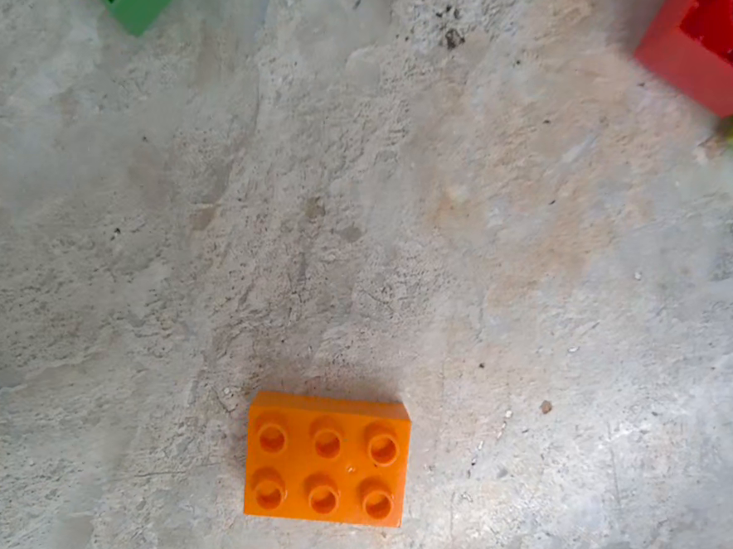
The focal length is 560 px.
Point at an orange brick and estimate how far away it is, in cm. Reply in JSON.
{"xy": [328, 451], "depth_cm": 16.1}
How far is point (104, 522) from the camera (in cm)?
18.5
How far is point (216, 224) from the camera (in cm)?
16.9
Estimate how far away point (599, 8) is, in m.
0.16
